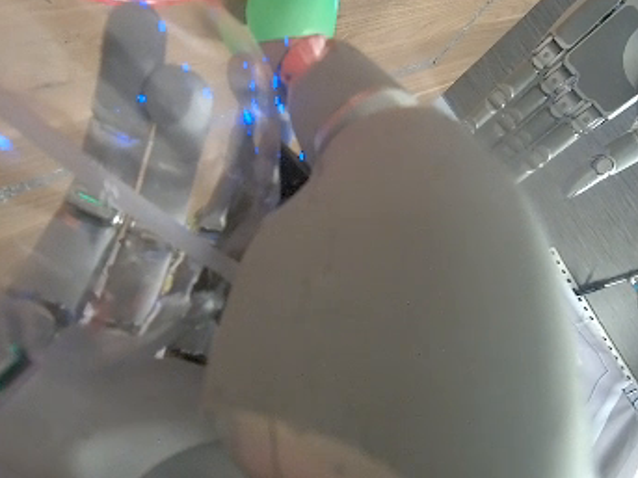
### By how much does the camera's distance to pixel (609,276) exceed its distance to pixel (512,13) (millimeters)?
1155

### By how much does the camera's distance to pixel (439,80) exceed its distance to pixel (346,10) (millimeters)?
455

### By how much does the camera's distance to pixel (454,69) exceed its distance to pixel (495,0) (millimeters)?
194

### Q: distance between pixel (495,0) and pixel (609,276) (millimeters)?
1659

